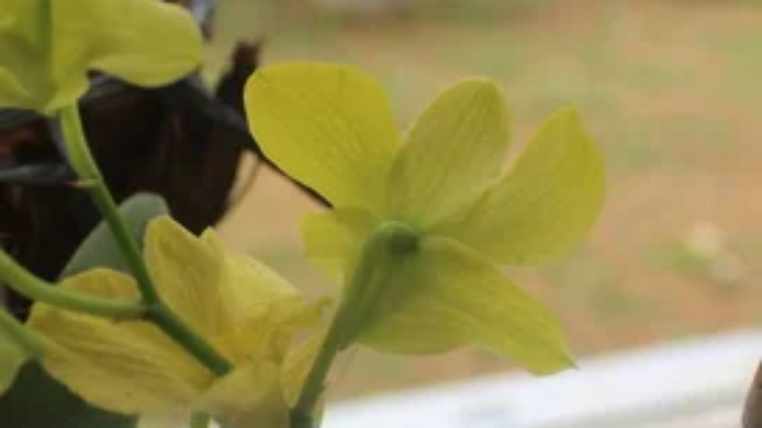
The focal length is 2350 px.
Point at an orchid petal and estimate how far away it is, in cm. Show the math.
Pixel: (460, 309)
Edge pixels: (382, 289), (564, 339)
Span in pixels = √((564 − 382)² + (339 − 289)²) = 189 px
Real span ≈ 3.2 cm
Distance = focal length × real span ÷ span in pixels = 2350 × 3.2 ÷ 189 = 39.8 cm
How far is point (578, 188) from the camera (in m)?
0.389
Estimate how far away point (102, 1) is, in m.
0.371
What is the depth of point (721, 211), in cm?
272.3
